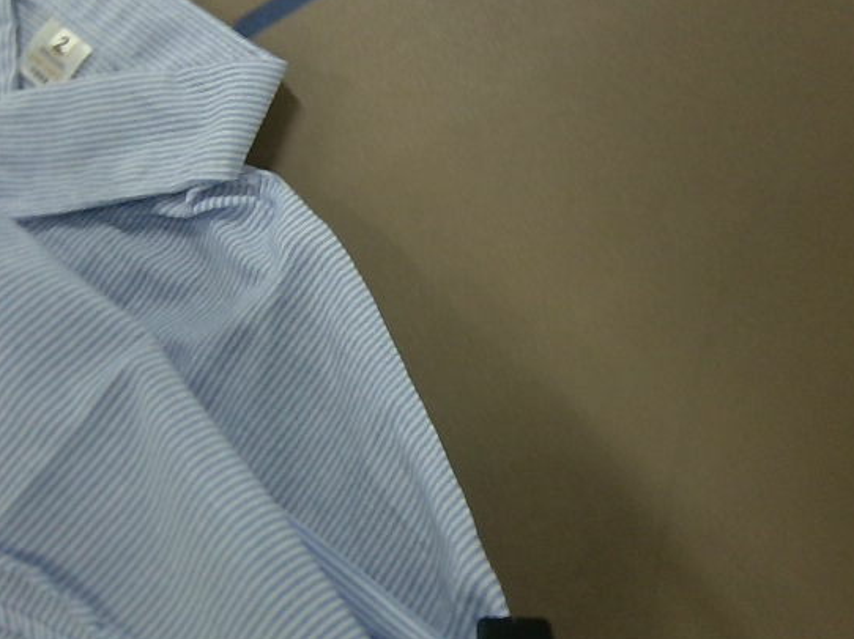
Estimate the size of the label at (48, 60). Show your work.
Real size ≈ 2.3 cm
Edges: (31, 83), (72, 32)
Size in pixels = √((72 − 31)² + (83 − 32)²) = 65 px
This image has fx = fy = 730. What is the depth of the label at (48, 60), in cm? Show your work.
Depth = focal length × real size / size in pixels = 730 × 2.3 / 65 = 25.8 cm
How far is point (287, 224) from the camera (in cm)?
22.3
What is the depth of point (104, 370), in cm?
18.3
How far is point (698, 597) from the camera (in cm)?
20.3
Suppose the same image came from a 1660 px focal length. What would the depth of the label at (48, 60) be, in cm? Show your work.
Depth = focal length × real size / size in pixels = 1660 × 2.3 / 65 = 58.7 cm
